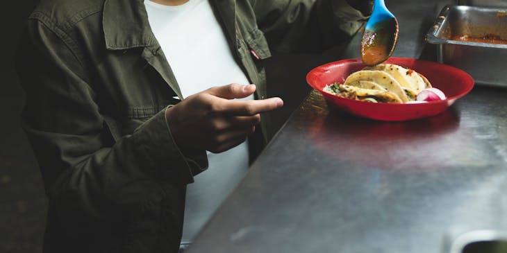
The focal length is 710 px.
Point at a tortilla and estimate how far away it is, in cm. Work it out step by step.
Location: (378, 80)
Opposite edges: (351, 74), (404, 91)
Apparent size = √((404 − 351)² + (91 − 74)²) = 56 px
True size ≈ 8.5 cm
Depth = focal length × true size ÷ apparent size = 710 × 8.5 ÷ 56 = 107.8 cm
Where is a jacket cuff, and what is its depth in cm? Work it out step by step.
Location: (166, 151)
Opposite edges: (140, 125), (193, 181)
Apparent size = √((193 − 140)² + (181 − 125)²) = 77 px
True size ≈ 11.4 cm
Depth = focal length × true size ÷ apparent size = 710 × 11.4 ÷ 77 = 105.1 cm
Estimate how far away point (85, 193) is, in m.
1.09
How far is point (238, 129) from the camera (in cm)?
103.5
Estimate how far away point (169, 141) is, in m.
1.05
